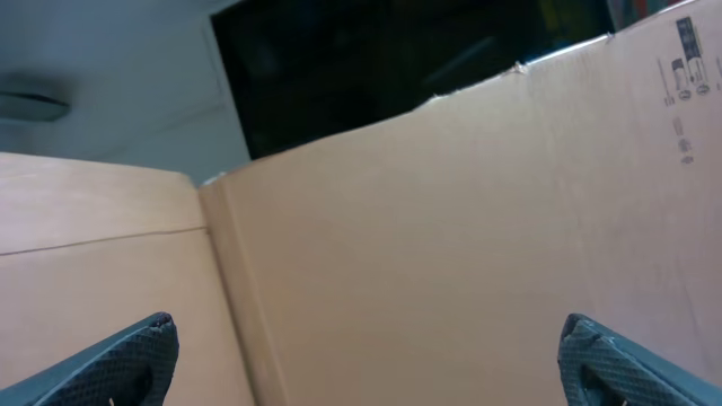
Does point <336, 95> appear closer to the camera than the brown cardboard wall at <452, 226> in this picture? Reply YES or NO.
NO

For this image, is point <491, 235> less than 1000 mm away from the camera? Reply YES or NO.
YES

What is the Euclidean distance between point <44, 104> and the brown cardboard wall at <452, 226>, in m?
3.876

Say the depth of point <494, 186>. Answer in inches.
26.3

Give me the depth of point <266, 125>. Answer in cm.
271.2

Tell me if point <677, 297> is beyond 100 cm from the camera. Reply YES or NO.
NO

